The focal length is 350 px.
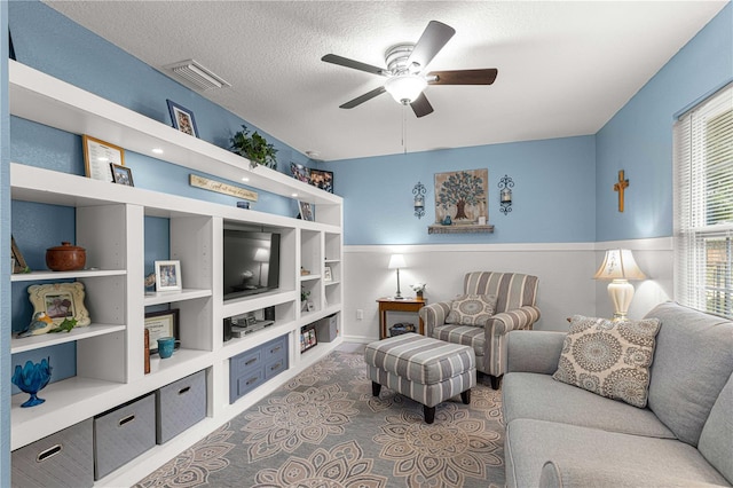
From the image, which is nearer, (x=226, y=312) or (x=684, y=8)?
(x=684, y=8)

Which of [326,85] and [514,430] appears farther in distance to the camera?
[326,85]

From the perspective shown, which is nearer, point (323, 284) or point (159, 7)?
point (159, 7)

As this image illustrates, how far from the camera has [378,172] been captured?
473 cm

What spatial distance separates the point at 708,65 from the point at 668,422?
194 centimetres

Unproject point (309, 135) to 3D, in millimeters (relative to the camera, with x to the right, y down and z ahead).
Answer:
(-627, -1196, 3912)

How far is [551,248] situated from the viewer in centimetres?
408

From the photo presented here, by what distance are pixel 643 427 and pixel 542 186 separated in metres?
3.16

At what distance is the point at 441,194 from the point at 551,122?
142cm

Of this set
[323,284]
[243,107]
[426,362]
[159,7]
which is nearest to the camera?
[159,7]

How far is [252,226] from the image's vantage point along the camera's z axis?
3211 mm

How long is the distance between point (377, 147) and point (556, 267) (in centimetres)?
253

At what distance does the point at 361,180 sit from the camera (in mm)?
4812

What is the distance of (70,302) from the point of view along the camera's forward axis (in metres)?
1.89

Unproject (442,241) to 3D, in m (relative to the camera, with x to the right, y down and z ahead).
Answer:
(0.96, -0.04, 4.48)

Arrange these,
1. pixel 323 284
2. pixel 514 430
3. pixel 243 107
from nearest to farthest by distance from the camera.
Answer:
pixel 514 430, pixel 243 107, pixel 323 284

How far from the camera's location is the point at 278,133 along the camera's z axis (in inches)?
151

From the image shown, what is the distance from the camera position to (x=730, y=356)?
130 cm

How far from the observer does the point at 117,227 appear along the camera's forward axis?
1.92m

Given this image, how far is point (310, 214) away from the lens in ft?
15.1

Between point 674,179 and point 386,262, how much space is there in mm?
3008

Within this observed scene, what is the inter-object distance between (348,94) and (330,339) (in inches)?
112

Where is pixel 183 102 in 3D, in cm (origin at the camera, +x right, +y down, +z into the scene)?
(-141, -109, 273)
